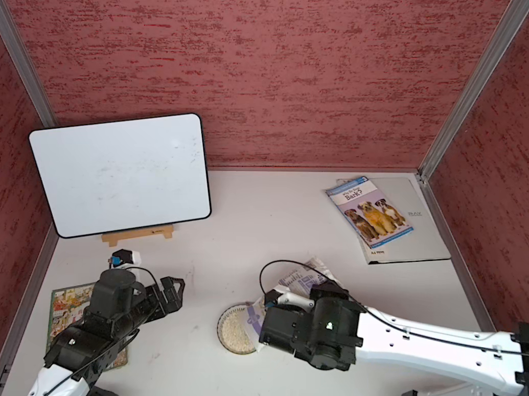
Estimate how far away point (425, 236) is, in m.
1.08
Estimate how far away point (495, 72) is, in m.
0.96
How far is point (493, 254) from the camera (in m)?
0.95
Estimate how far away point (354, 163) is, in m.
1.26
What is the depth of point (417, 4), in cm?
86.6
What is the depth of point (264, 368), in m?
0.84
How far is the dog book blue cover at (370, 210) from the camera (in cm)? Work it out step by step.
Endpoints: (348, 182), (392, 239)
True span ≈ 22.1 cm
Span in the image = √((392 − 348)² + (239 − 182)²) = 72 px
Focal length ≈ 370 px
Depth = focal length × true span ÷ span in the image = 370 × 22.1 ÷ 72 = 113.6 cm
